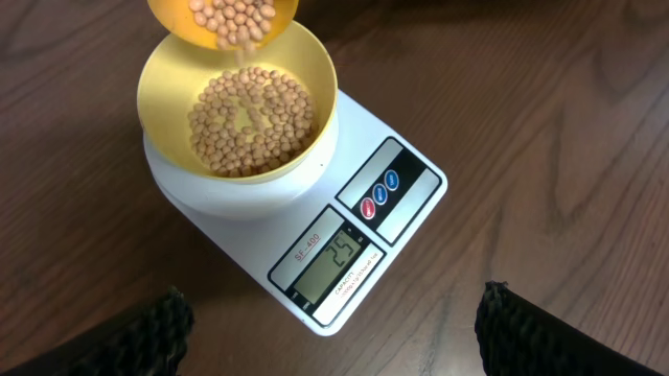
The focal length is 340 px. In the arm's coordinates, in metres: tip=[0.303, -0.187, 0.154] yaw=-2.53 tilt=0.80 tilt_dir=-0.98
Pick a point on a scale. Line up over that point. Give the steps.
Scale: pixel (402, 213)
Going straight down, the gripper lands at: (330, 309)
Offset right in the image ≈ 0.052 m
Offset up in the image ≈ 0.069 m
Image right, in the arm's axes = (cos(yaw), sin(yaw)) = (cos(-2.53), sin(-2.53)) = (-0.819, -0.574)
Image up, in the arm's axes = (-sin(yaw), cos(yaw)) = (0.574, -0.819)
Move = offset right × image right + offset up × image up = 0.052 × (-0.819, -0.574) + 0.069 × (0.574, -0.819) = (-0.003, -0.086) m
Target = tip + move = (0.303, -0.187) + (-0.003, -0.086) = (0.300, -0.273) m
Length of the move = √((-0.003)² + (-0.086)²) = 0.086 m
Lined up already (within 0.02 m)? 0.086 ≥ 0.02, so no
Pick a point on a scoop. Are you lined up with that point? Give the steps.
Scoop: pixel (226, 21)
Going straight down, the gripper lands at: (330, 309)
Offset right in the image ≈ -0.055 m
Offset up in the image ≈ 0.131 m
Image right, in the arm's axes = (cos(yaw), sin(yaw)) = (cos(-2.53), sin(-2.53)) = (-0.819, -0.574)
Image up, in the arm's axes = (-sin(yaw), cos(yaw)) = (0.574, -0.819)
Move = offset right × image right + offset up × image up = -0.055 × (-0.819, -0.574) + 0.131 × (0.574, -0.819) = (0.120, -0.076) m
Target = tip + move = (0.303, -0.187) + (0.120, -0.076) = (0.423, -0.263) m
Length of the move = √(0.120² + (-0.076)²) = 0.142 m
Lined up (within 0.02 m)? 0.142 ≥ 0.02, so no
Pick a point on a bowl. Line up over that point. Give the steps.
Bowl: pixel (313, 72)
Going straight down, the gripper lands at: (330, 309)
Offset right in the image ≈ -0.016 m
Offset up in the image ≈ 0.153 m
Image right, in the arm's axes = (cos(yaw), sin(yaw)) = (cos(-2.53), sin(-2.53)) = (-0.819, -0.574)
Image up, in the arm's axes = (-sin(yaw), cos(yaw)) = (0.574, -0.819)
Move = offset right × image right + offset up × image up = -0.016 × (-0.819, -0.574) + 0.153 × (0.574, -0.819) = (0.101, -0.116) m
Target = tip + move = (0.303, -0.187) + (0.101, -0.116) = (0.404, -0.303) m
Length of the move = √(0.101² + (-0.116)²) = 0.154 m
Lined up already (within 0.02 m)? 0.154 ≥ 0.02, so no
